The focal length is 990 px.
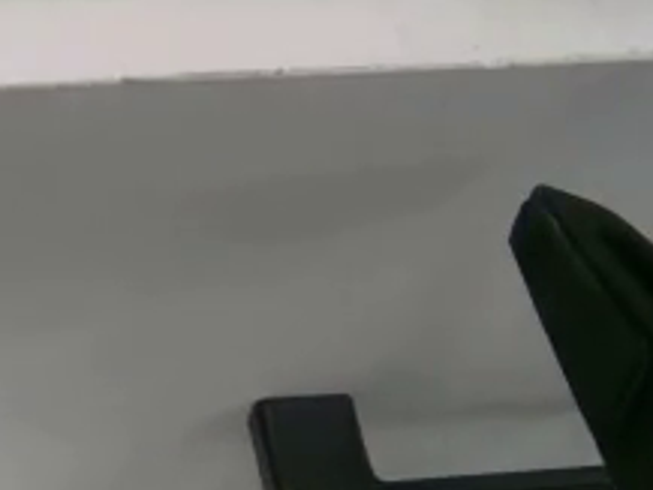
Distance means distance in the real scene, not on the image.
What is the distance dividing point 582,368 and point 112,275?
0.228ft

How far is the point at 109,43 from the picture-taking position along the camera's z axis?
0.125m

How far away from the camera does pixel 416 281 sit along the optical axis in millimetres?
174

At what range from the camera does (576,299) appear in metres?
0.122

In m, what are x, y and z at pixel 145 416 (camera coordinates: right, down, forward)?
(-0.036, 0.034, 0.193)

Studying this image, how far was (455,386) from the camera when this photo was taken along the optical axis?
0.684ft

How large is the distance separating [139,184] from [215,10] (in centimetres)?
2.6

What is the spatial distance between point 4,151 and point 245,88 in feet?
0.107

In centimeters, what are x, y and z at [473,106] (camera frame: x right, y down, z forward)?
(1.9, -1.9, 14.5)

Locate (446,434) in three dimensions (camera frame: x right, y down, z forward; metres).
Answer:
(0.025, 0.042, 0.227)

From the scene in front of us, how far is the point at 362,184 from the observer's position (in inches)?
5.89

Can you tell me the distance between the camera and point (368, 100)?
13.6 centimetres

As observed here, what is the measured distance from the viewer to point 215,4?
0.132 m

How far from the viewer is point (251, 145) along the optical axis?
13.7cm

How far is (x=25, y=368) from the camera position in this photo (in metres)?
0.169

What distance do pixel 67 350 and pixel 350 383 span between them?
0.059 meters

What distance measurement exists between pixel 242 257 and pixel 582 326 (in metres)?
0.055
